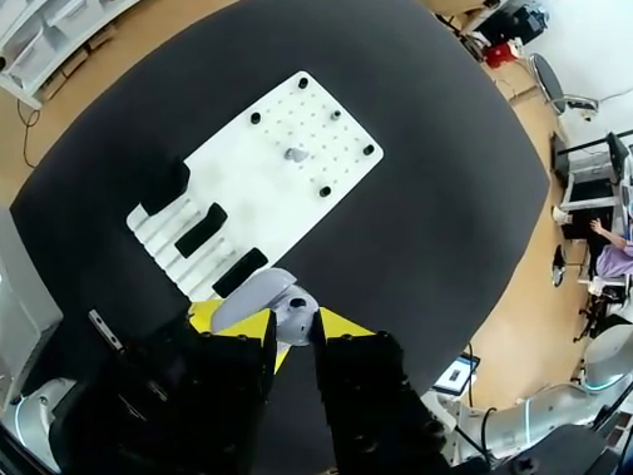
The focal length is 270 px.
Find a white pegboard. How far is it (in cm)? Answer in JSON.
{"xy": [271, 193], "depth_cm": 29.9}
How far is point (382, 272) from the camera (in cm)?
32.5
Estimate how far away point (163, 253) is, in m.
0.270
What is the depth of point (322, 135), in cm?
31.6
